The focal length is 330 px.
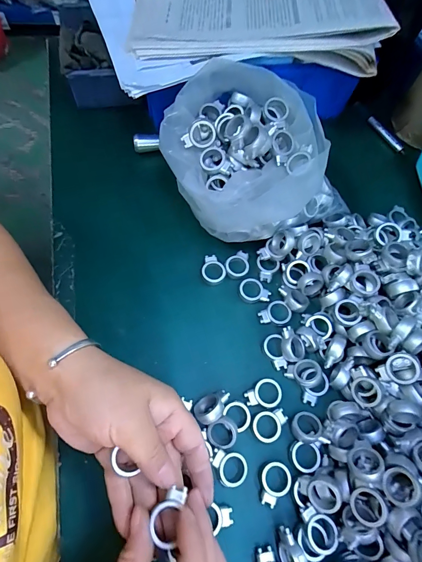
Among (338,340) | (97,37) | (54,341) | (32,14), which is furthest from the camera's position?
(32,14)

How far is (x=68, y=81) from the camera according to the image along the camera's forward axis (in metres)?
0.40

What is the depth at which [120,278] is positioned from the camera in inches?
13.70

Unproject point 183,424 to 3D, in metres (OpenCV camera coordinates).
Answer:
(-0.020, 0.102, 0.232)

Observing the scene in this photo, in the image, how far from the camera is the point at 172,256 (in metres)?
0.36

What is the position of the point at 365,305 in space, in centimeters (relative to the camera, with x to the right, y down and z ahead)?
(14.5, 2.3, 30.3)

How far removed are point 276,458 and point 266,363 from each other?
8.3cm

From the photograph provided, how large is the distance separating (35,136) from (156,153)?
1.34m

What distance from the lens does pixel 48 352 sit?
0.724 feet

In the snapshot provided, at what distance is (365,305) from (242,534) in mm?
221

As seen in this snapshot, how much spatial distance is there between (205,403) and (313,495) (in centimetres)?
11.5

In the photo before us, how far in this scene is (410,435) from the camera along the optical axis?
27.0 cm

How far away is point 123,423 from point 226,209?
20.3 cm

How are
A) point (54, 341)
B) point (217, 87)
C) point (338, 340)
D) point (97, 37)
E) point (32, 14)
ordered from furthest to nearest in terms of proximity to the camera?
1. point (32, 14)
2. point (97, 37)
3. point (217, 87)
4. point (338, 340)
5. point (54, 341)

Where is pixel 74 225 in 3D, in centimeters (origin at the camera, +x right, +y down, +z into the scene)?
(-15.6, -6.4, 37.0)

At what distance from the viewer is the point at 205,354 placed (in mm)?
324

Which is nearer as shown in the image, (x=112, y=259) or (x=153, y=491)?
(x=153, y=491)

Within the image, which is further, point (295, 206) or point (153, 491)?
point (295, 206)

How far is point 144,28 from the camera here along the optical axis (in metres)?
0.36

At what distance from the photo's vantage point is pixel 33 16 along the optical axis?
6.013 feet

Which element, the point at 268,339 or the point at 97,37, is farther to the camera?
the point at 97,37

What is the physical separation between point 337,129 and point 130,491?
481mm

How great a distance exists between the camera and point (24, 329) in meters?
0.23
